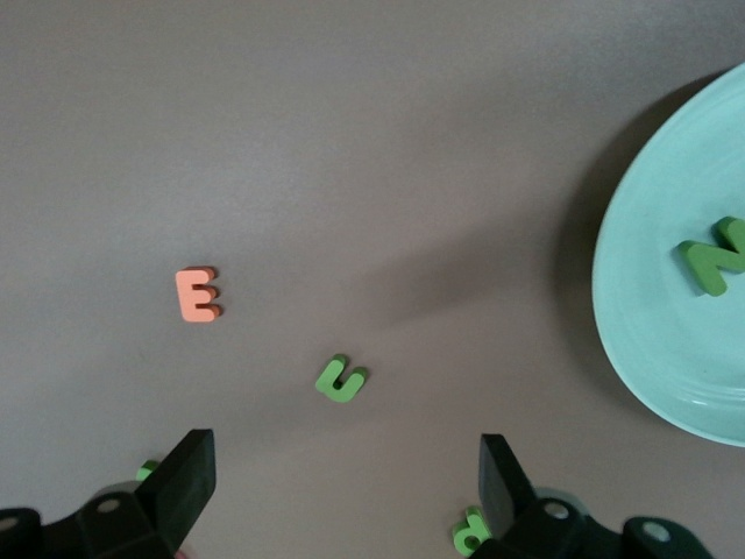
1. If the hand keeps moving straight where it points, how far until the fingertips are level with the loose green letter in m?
0.112 metres
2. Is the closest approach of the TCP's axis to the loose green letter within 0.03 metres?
yep
